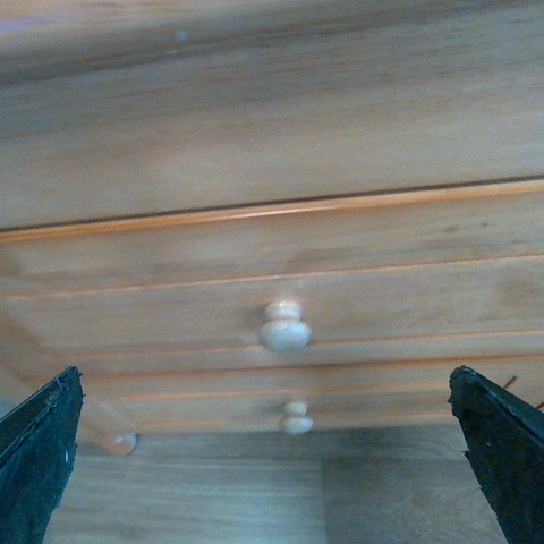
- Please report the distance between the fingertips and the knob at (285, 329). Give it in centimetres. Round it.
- 11 centimetres.
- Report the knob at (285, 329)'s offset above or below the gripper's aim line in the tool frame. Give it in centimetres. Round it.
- Down 5 centimetres.
